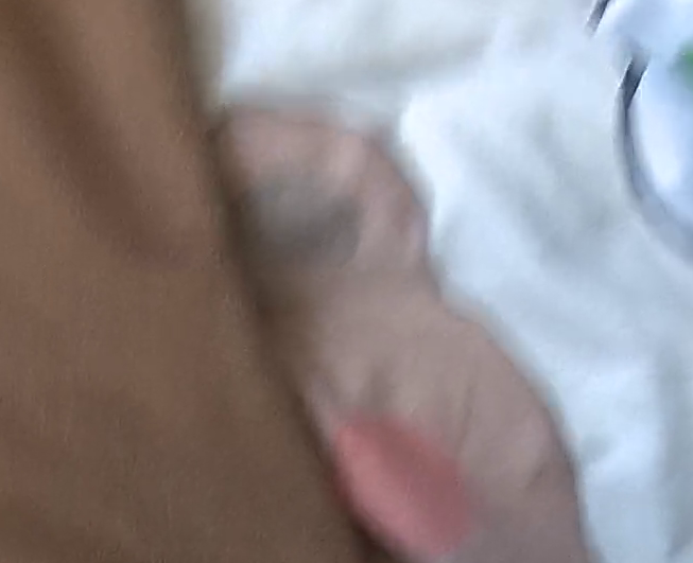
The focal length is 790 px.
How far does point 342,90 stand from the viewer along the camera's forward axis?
193 millimetres

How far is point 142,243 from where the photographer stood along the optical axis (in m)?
0.188

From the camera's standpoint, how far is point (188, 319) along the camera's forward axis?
0.183 metres

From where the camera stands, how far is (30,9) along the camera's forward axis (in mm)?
204

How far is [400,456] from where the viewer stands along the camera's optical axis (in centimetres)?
17.4

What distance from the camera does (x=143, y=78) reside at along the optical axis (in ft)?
0.647

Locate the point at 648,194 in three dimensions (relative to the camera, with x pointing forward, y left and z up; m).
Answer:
(0.179, -0.071, 0.023)

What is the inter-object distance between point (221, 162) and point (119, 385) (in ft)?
0.196

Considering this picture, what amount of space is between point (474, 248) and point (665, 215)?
0.047 meters

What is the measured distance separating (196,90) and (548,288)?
0.336ft

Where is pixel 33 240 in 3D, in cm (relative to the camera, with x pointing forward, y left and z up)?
(18.7, 7.8, 1.3)

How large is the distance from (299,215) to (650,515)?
0.109 m

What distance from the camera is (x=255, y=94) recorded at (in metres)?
0.196

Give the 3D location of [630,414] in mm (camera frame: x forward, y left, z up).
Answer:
(171, -65, -29)

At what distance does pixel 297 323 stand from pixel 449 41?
3.14 inches

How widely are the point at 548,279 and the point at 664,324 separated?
30mm

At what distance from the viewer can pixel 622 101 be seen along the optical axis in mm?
183

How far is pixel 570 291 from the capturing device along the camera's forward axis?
177mm
